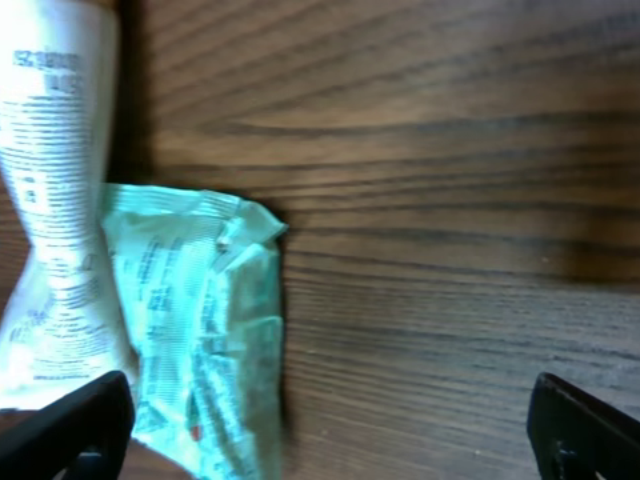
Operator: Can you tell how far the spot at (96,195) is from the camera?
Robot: 14.9 cm
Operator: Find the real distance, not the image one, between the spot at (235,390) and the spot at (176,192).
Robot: 7.1 cm
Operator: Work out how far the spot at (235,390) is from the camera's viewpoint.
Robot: 14.9 cm
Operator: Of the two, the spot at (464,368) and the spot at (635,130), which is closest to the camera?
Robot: The spot at (635,130)
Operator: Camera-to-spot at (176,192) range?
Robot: 15.3 cm
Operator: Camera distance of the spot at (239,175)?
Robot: 15.3 cm
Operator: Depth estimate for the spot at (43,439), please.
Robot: 6.8 cm
